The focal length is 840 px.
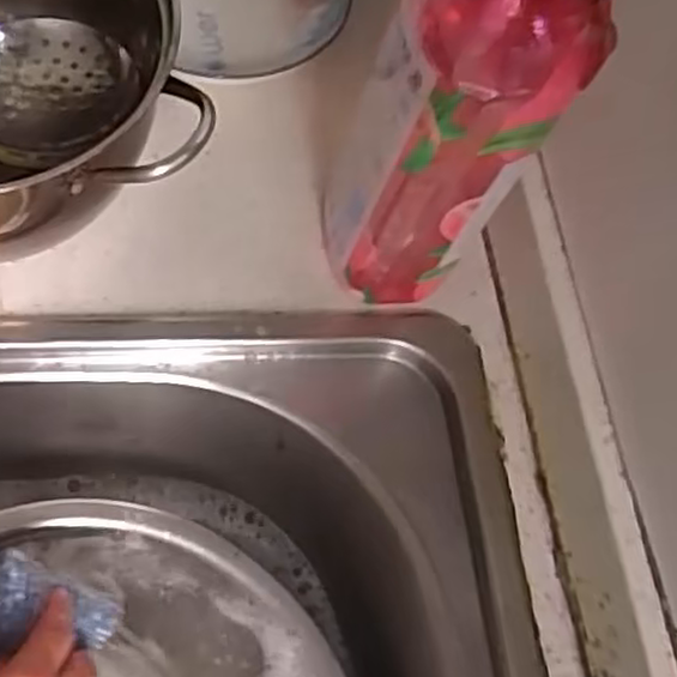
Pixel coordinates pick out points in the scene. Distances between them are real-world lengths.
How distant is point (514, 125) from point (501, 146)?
0.01m

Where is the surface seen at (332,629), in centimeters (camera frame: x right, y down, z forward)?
(-0.7, 20.5, 59.0)

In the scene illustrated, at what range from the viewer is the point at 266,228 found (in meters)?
0.54

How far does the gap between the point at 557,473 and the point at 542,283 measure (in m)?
0.10

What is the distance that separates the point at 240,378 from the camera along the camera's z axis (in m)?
0.50

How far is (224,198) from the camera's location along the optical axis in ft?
1.81

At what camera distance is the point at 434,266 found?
49.3 cm

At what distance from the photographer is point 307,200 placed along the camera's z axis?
551 mm

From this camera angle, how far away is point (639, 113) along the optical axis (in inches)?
26.96

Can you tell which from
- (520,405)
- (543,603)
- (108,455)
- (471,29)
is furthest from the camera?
(108,455)

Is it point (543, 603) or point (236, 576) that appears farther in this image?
point (236, 576)

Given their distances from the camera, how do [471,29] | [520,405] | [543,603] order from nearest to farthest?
[471,29]
[543,603]
[520,405]

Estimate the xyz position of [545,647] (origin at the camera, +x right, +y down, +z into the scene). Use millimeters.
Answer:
(103, 161, 456)

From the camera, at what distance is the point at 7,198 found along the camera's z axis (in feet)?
1.39

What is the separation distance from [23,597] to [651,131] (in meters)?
0.55

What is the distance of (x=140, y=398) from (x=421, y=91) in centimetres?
23.1

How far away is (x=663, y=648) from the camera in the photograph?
411 millimetres

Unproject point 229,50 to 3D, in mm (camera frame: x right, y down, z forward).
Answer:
(-78, -197, 587)

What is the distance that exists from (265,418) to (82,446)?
0.508ft

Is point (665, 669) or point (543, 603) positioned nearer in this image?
point (665, 669)

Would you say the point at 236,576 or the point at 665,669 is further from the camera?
the point at 236,576

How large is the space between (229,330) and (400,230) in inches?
4.33

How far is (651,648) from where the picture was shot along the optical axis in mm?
411
